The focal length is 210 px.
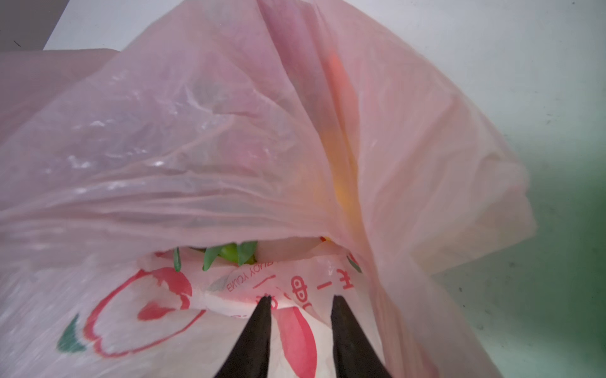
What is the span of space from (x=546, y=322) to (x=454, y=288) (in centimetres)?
6.0

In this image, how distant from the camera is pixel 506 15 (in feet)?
0.674

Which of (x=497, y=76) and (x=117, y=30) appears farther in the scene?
(x=117, y=30)

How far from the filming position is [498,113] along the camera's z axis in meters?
0.186

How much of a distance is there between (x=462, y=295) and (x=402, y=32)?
23.3 centimetres

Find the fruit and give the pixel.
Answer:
(229,258)

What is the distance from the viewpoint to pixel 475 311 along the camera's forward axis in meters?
0.158

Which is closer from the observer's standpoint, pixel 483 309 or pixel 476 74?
pixel 483 309

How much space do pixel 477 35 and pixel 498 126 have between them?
3.59 inches

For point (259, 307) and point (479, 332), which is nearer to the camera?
point (259, 307)

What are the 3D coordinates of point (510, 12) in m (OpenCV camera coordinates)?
(0.203, -0.158, 0.205)

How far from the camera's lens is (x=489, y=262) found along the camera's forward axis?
163 mm

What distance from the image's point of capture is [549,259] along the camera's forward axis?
15.7 centimetres

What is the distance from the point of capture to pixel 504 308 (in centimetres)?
15.5

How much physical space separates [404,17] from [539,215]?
0.687 feet

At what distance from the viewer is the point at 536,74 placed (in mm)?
189

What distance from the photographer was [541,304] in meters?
0.153

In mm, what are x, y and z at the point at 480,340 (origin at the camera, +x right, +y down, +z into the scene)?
(129, 105, 153)
